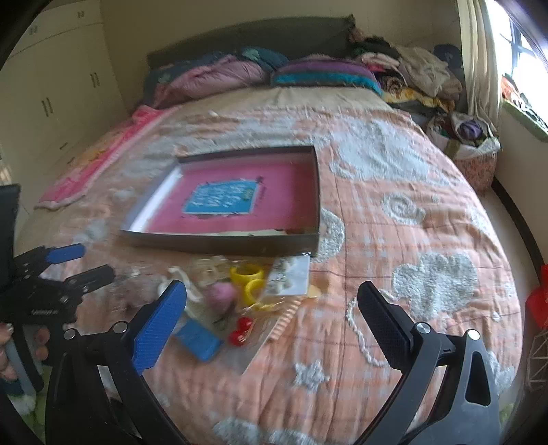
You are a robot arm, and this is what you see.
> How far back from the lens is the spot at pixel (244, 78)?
~43.0 inches
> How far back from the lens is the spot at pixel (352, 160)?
~15.5 inches
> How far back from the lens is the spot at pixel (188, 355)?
~7.4 inches
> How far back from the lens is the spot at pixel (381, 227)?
~10.5 inches
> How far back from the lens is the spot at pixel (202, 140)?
~21.8 inches
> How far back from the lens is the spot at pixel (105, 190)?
~18.4 inches
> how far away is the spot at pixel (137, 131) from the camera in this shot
~31.9 inches
